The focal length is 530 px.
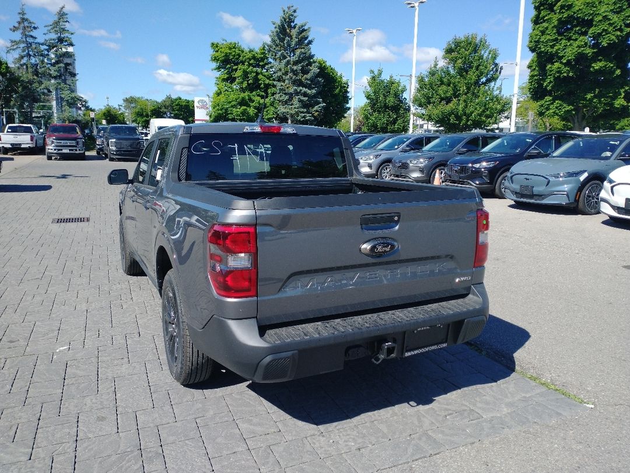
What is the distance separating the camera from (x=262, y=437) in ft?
10.5

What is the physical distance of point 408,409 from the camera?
11.7 feet

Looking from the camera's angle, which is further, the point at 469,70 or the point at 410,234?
the point at 469,70

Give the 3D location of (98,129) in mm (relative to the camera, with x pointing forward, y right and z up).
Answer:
(44438, -18185, 8933)

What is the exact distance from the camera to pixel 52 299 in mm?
5684

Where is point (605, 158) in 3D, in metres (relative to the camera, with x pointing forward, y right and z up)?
(11.39, 6.25, 1.68)

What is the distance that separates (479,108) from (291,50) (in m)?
26.9

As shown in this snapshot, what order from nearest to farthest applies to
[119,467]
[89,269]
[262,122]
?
[119,467] → [262,122] → [89,269]

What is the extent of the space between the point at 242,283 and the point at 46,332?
9.38ft

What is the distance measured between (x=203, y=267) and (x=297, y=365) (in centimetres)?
78

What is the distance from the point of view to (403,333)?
323cm

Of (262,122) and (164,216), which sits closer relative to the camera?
(164,216)

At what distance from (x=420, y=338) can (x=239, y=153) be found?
2162 millimetres

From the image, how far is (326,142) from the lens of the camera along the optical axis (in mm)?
4812

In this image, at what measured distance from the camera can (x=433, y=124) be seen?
1216 inches

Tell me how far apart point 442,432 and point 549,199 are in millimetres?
9059

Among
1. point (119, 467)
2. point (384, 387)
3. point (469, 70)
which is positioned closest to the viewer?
point (119, 467)

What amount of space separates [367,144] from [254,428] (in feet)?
64.5

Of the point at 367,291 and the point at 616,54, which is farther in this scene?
the point at 616,54

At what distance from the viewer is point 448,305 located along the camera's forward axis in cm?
352

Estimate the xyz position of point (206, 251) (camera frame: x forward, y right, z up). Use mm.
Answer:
(2982, -613, -84)

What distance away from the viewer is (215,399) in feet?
12.0

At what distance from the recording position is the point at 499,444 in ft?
10.3
